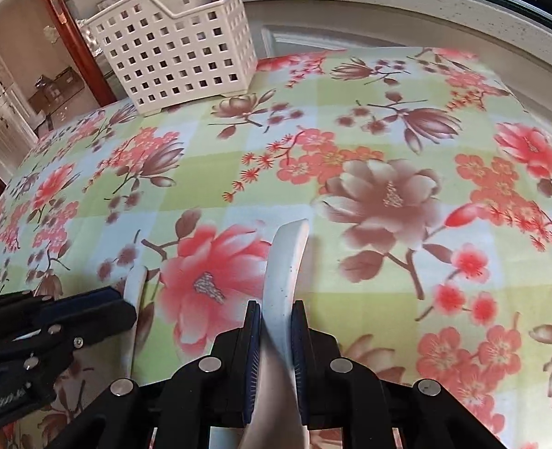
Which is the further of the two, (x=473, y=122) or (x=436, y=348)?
(x=473, y=122)

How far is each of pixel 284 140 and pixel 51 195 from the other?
284 mm

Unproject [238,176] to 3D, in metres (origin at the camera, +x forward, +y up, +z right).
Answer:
(0.200, 0.034, -0.026)

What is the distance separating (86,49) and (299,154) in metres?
1.345

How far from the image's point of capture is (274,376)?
0.105 m

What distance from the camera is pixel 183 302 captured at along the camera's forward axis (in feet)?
0.495

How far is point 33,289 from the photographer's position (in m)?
0.184

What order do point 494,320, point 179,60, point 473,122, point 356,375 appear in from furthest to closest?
point 179,60 → point 473,122 → point 494,320 → point 356,375

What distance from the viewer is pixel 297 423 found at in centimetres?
9.3

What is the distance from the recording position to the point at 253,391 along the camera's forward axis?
0.074 metres

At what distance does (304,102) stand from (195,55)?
117 mm

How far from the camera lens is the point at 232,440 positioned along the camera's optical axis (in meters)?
0.101

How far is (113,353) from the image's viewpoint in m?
0.138

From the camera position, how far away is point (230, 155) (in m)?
0.217

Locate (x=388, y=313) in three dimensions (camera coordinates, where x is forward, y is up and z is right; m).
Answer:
(0.126, -0.043, 0.055)

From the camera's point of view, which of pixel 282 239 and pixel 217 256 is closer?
pixel 282 239

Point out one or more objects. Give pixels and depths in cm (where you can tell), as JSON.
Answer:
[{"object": "cream perforated basket", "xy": [180, 52], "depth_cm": 23.1}, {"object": "spoon handle", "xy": [133, 286], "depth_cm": 16.0}, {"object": "wood-framed glass cabinet door", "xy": [53, 0]}]

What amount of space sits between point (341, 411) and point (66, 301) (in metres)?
0.148
